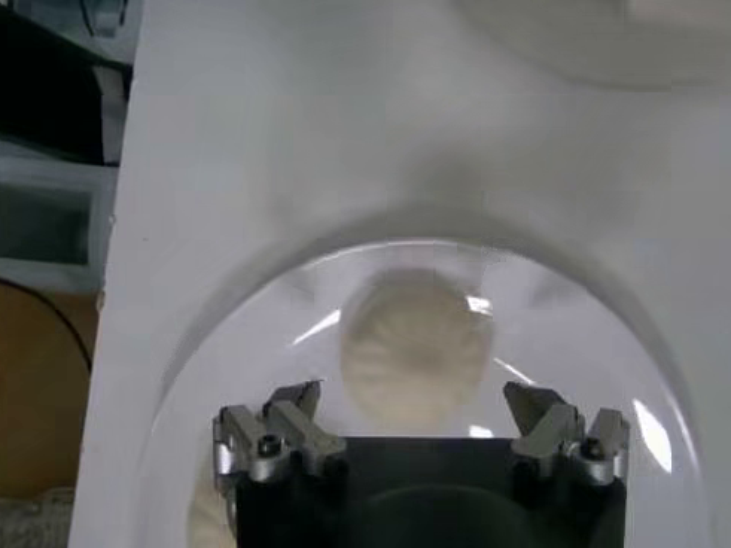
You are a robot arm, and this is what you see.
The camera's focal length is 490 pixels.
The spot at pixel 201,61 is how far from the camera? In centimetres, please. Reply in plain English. The estimated depth of the spot at pixel 201,61 from the camera is 30.9 cm.
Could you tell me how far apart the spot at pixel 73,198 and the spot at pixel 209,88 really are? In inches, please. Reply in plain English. The distance from the spot at pixel 73,198 to the spot at pixel 209,88 is 25.5 in.
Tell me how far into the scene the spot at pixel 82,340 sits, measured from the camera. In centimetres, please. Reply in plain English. The spot at pixel 82,340 lies at roughly 105.3 cm from the camera.
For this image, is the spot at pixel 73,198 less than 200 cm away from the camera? yes
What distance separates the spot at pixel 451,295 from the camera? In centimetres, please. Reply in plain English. Relative to the camera, the spot at pixel 451,295 sits at a depth of 27.0 cm.
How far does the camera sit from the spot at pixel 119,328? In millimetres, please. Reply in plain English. In camera coordinates, the spot at pixel 119,328 has a depth of 302 mm.
